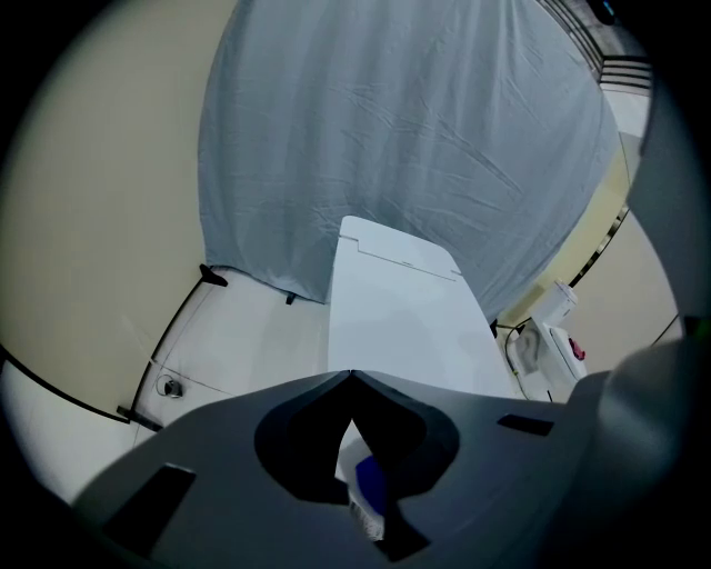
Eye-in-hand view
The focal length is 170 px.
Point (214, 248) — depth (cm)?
About 65.4 centimeters
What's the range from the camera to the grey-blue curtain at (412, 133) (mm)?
About 419 millimeters
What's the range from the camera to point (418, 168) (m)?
About 0.478 meters
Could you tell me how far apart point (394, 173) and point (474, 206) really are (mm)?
About 329 millimeters
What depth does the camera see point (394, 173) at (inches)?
About 19.5 inches
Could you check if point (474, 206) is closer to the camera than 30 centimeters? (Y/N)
N
